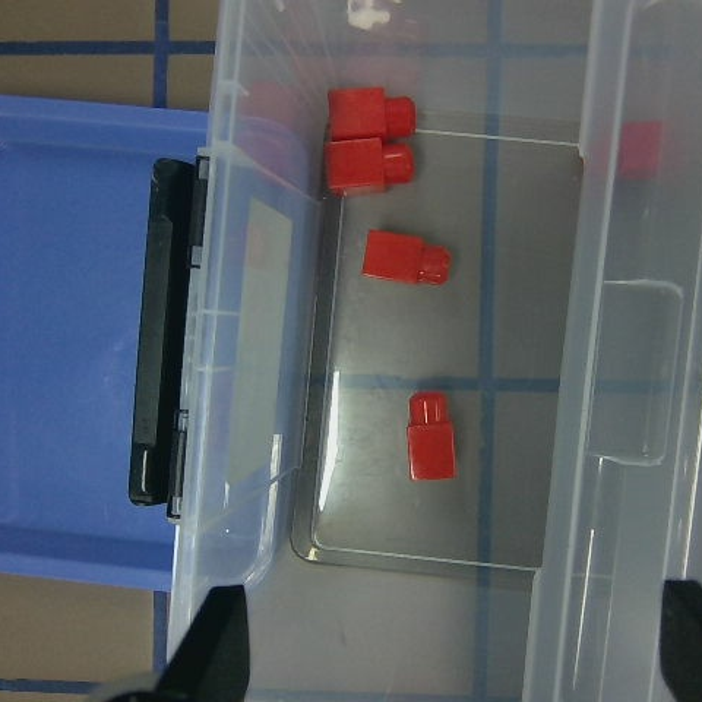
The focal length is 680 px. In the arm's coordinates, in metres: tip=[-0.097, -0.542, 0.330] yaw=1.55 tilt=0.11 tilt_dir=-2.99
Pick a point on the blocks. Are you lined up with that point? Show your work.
Blocks: at (430, 433)
Where the gripper would land: (429, 438)
Gap right in the image ≈ 0.001 m
Gap up in the image ≈ 0.003 m
Image right, in the arm's axes = (cos(yaw), sin(yaw)) = (cos(1.55), sin(1.55)) = (0.021, 1.000)
Image up, in the arm's axes = (-sin(yaw), cos(yaw)) = (-1.000, 0.021)
Move = gap right × image right + gap up × image up = 0.001 × (0.021, 1.000) + 0.003 × (-1.000, 0.021) = (-0.003, 0.001) m
Goal = tip + move = (-0.097, -0.542) + (-0.003, 0.001) = (-0.100, -0.541) m
Distance to move = √((-0.003)² + 0.001²) = 0.003 m
Lined up (within 0.02 m)? 0.003 < 0.02, so yes
